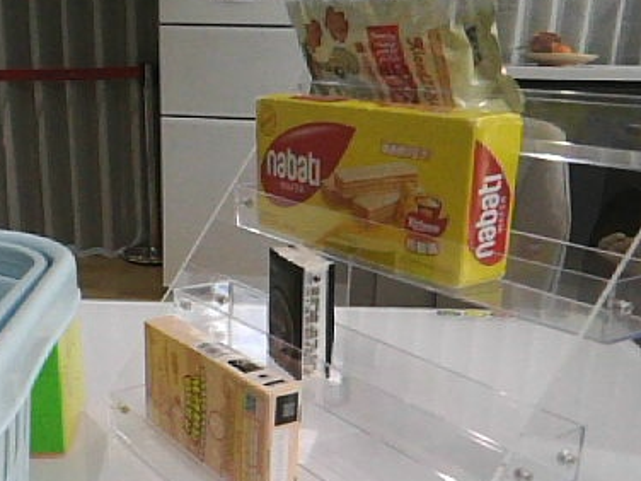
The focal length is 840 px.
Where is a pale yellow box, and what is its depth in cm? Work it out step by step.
Position in the image: (401, 188)
Edges: (377, 263), (390, 105)
Size in pixels = sqrt((390 - 377)^2 + (263 - 105)^2) = 159 px
Real size ≈ 9.1 cm
Depth = focal length * real size / size in pixels = 840 * 9.1 / 159 = 48.1 cm
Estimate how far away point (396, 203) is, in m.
0.483
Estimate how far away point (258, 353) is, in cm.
54.8
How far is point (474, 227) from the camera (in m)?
0.451
